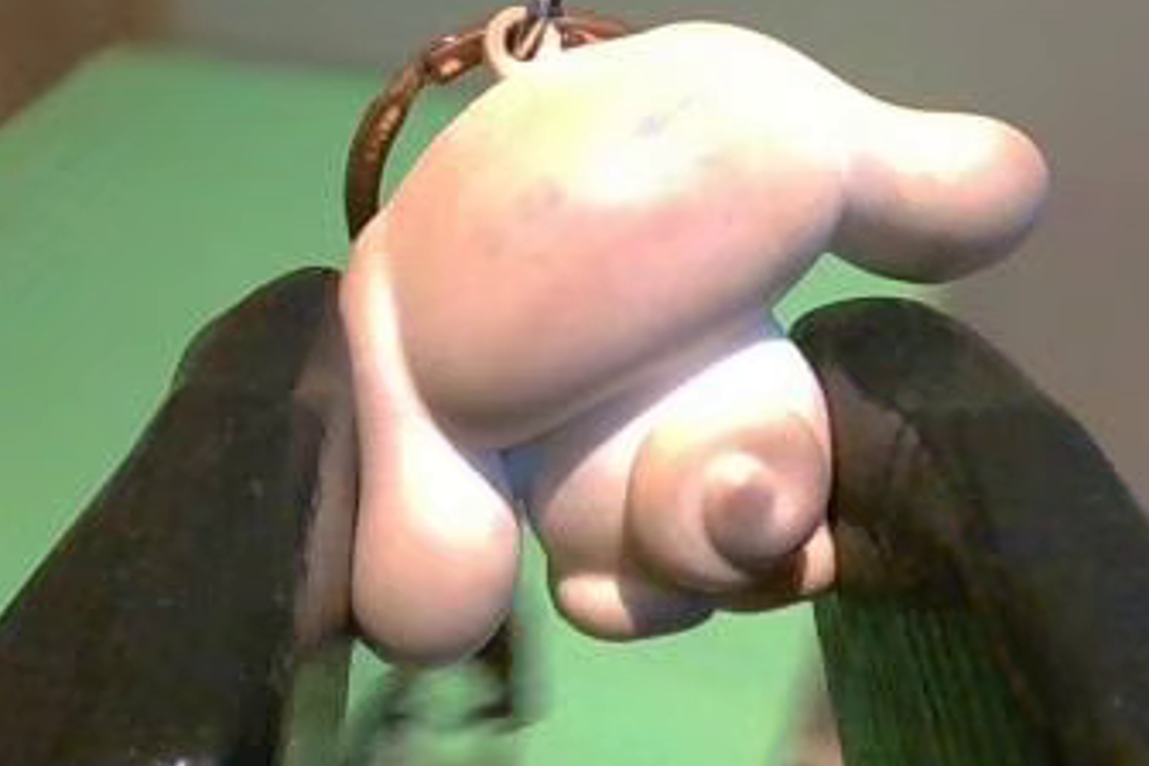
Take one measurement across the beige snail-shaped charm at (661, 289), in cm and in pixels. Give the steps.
Physical size: about 4.3 cm
Edge pixels: (455, 657), (795, 52)
Apparent size = sqrt((795 - 455)^2 + (657 - 52)^2) = 694 px
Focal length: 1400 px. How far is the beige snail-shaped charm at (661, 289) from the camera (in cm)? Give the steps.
Depth = focal length * physical size / apparent size = 1400 * 4.3 / 694 = 8.7 cm
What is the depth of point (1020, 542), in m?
0.07
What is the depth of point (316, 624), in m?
0.07
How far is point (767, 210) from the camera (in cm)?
8.3
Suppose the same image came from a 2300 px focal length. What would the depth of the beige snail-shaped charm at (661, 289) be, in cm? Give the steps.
Depth = focal length * physical size / apparent size = 2300 * 4.3 / 694 = 14.3 cm
